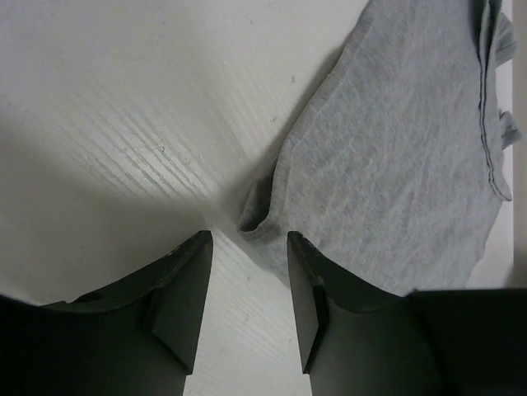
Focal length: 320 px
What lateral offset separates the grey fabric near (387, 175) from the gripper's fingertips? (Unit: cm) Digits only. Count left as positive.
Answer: -10.9
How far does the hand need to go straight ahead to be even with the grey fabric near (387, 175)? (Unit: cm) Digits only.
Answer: 9.7
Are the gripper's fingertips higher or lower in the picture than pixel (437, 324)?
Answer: higher
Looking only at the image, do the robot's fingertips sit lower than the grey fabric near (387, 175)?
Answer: yes
